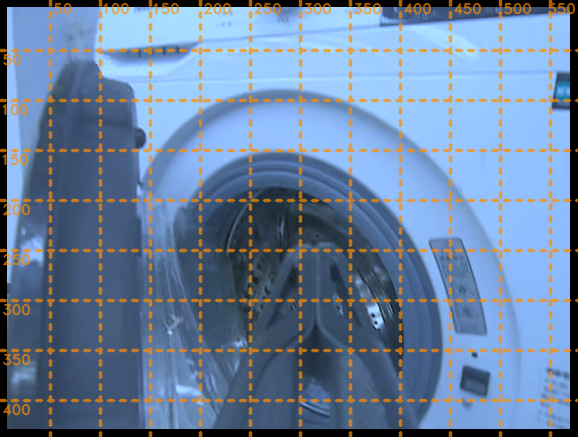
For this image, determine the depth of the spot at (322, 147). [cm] About 35.7 cm
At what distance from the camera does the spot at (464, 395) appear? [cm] About 33.7 cm
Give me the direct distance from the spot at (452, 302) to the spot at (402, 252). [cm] About 4.9 cm
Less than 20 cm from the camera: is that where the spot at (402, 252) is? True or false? False
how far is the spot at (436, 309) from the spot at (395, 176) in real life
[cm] About 10.3 cm
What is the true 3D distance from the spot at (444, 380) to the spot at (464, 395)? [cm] About 1.7 cm
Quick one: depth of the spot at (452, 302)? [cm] About 32.7 cm
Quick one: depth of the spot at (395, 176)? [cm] About 33.0 cm
